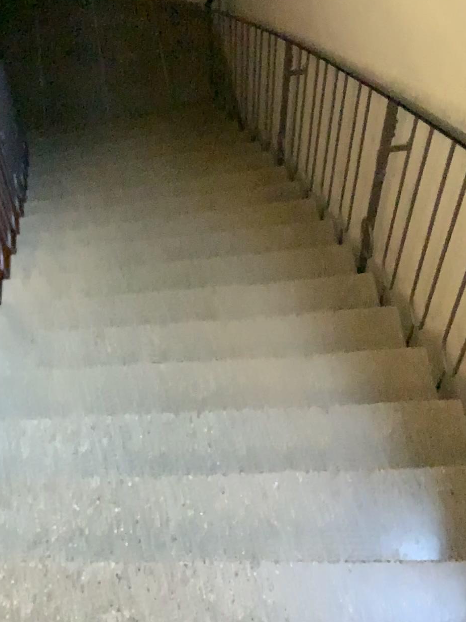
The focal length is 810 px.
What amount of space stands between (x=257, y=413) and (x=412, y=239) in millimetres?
922

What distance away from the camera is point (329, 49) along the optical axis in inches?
159

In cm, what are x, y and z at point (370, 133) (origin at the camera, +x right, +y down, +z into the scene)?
(57, -73, 342)

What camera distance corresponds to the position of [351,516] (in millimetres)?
2097

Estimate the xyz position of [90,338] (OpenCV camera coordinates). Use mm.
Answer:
(-550, 105, 3107)

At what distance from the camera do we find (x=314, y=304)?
330cm

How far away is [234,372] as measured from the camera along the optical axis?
111 inches

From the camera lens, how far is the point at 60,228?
4288 millimetres

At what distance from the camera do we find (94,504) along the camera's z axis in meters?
2.14

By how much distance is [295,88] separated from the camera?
473 cm

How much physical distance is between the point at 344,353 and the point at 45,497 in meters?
1.23

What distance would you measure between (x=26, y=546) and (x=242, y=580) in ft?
1.84

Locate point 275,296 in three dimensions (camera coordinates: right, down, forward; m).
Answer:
(0.18, -0.06, 3.40)

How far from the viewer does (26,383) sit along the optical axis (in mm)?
2781

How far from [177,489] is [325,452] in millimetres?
455

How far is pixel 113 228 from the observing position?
4.27 meters
